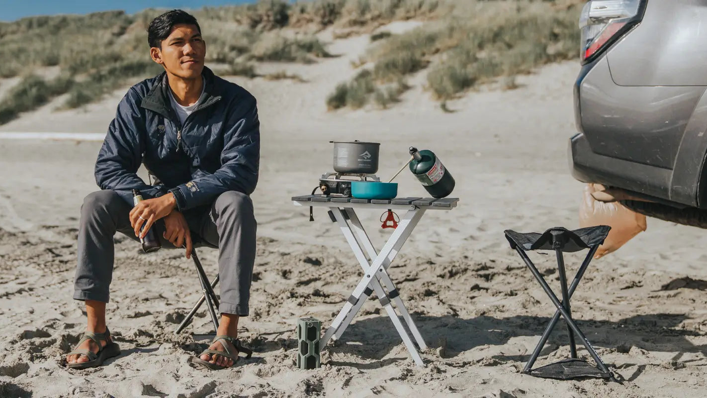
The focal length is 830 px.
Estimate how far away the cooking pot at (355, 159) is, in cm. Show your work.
Endpoints: (333, 158), (378, 157)
Physical size: about 18.9 cm
Size in pixels = sqrt((378 - 333)^2 + (158 - 157)^2) = 45 px
Depth = focal length * physical size / size in pixels = 830 * 18.9 / 45 = 348.6 cm
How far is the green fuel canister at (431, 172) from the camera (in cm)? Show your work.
Endpoints: (410, 147), (449, 194)
Physical size: about 24.9 cm
Size in pixels = sqrt((449 - 410)^2 + (194 - 147)^2) = 61 px
Depth = focal length * physical size / size in pixels = 830 * 24.9 / 61 = 338.8 cm
